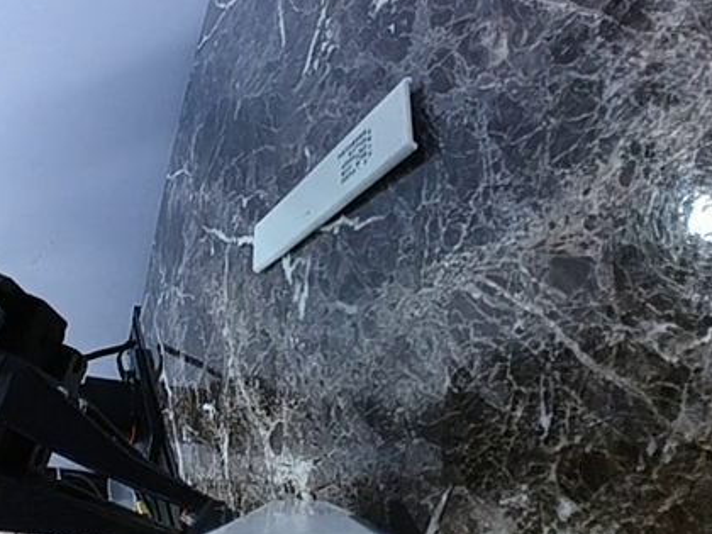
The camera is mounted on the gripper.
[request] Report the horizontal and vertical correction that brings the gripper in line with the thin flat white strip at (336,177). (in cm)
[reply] right 1.3, up 0.7
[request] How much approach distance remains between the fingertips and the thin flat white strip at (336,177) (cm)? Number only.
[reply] 15.9
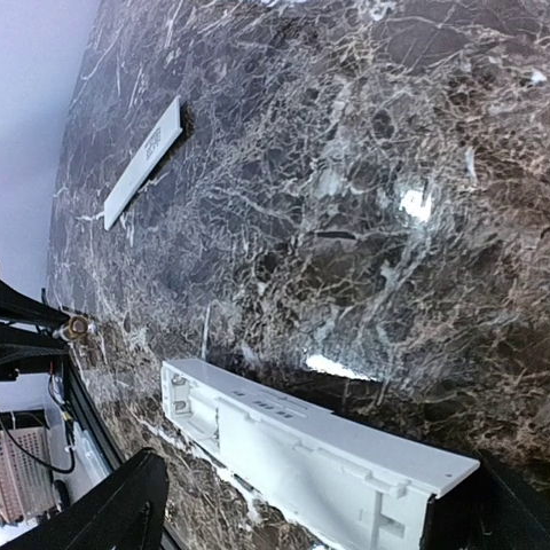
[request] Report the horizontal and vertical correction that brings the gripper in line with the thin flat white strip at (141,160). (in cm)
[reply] left 12.4, up 5.2
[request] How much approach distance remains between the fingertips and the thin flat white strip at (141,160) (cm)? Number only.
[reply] 20.0
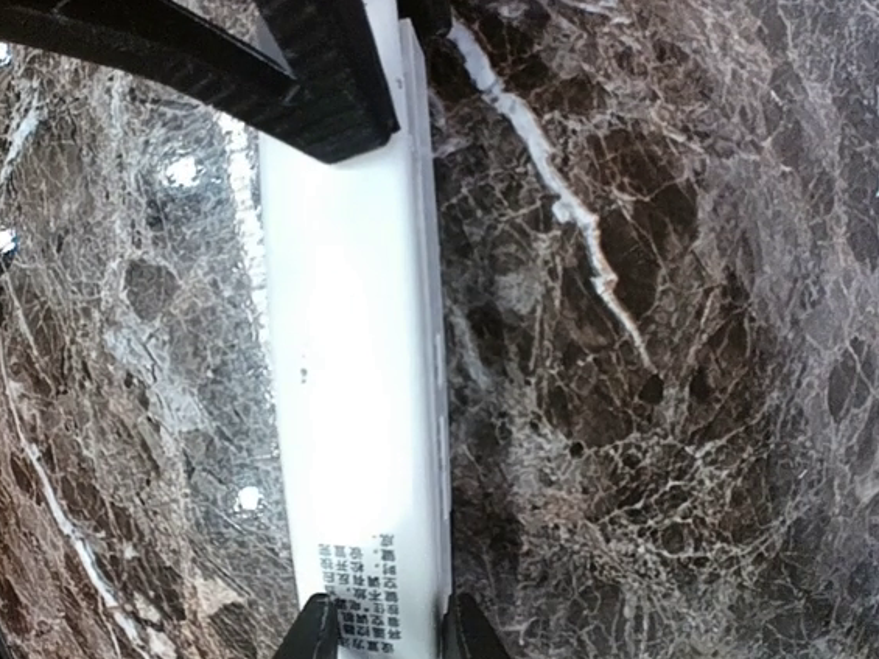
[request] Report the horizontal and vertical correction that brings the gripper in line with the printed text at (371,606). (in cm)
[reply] left 0.4, up 0.3
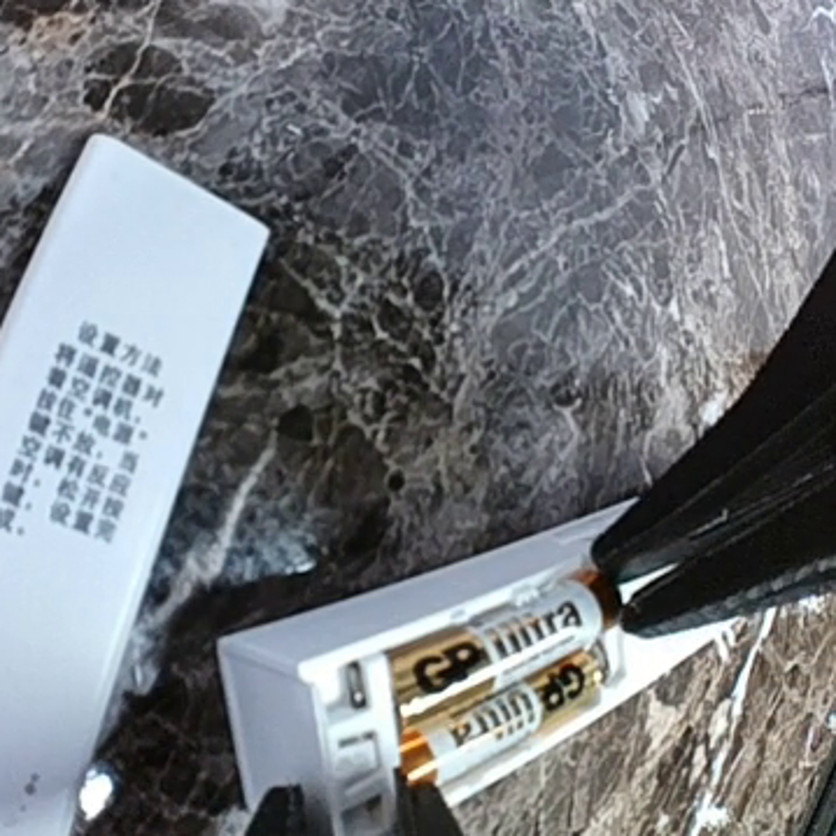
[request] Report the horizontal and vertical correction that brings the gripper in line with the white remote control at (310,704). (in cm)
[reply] left 0.5, up 1.7
